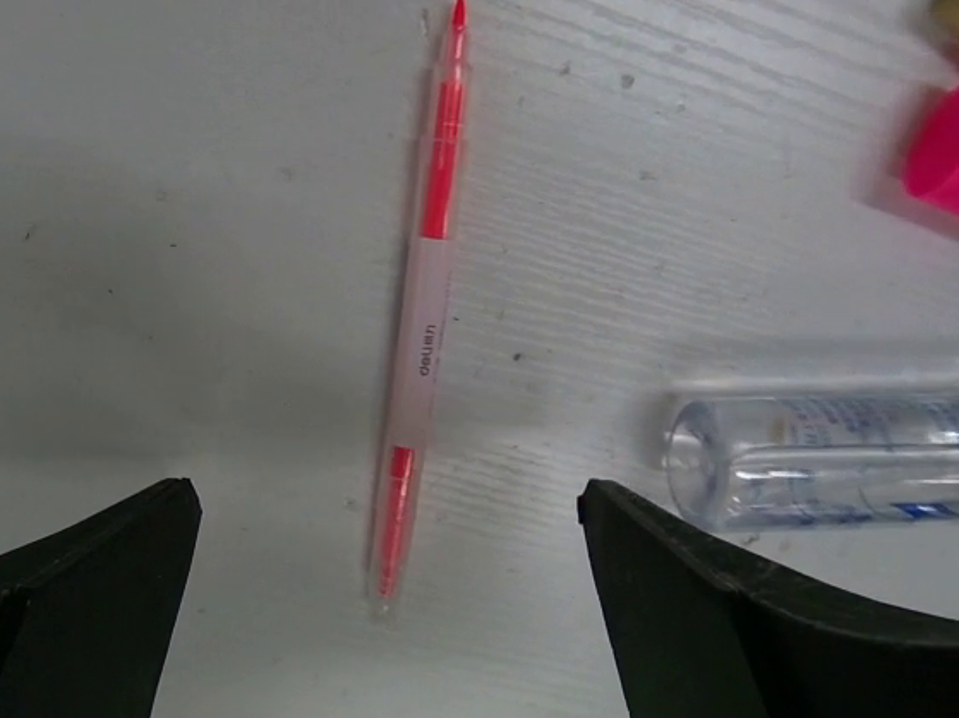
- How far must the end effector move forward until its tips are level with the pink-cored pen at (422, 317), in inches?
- 1.3 inches
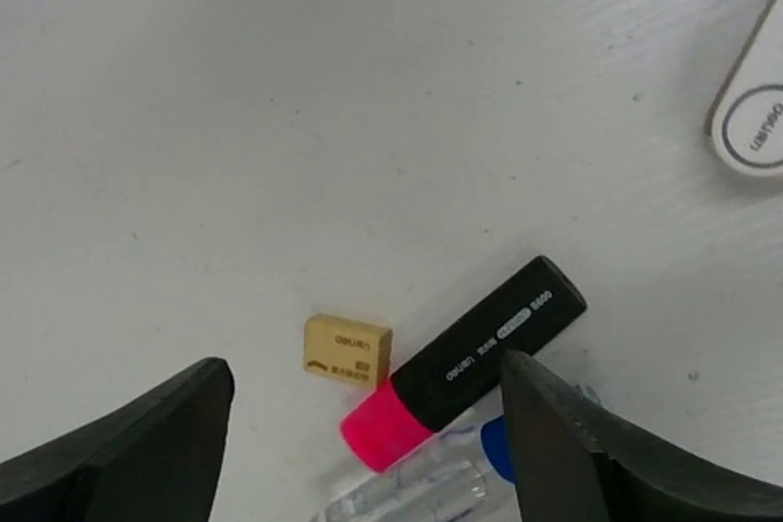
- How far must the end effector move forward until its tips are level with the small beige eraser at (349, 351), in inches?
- 2.4 inches
